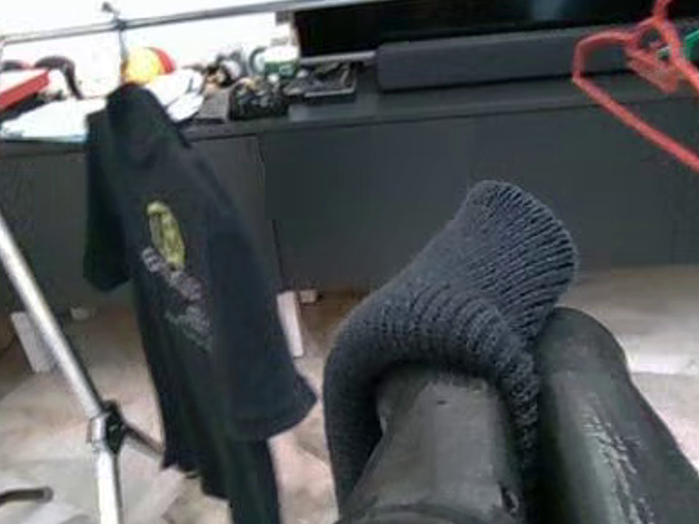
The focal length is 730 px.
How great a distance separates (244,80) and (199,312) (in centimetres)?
72.6

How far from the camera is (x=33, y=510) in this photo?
1274 millimetres

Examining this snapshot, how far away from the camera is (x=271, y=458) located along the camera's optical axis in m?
0.715

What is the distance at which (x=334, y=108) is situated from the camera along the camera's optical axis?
4.306ft

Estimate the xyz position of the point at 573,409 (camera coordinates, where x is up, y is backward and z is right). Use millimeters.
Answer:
(-14, -67, 21)

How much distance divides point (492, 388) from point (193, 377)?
30.56 inches

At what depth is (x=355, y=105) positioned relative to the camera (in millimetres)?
1322

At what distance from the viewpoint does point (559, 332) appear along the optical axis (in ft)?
0.282

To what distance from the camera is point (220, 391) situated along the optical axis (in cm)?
65.0

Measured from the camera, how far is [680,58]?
715 mm

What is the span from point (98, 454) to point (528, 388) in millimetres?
957

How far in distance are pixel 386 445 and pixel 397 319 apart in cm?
1.5

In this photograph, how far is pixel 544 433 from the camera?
67mm

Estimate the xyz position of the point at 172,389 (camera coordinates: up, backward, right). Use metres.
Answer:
(-0.162, -0.913, -0.223)

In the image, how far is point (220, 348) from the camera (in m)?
0.634

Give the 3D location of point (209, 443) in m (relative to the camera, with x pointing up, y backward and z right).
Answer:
(-0.219, -0.864, -0.167)
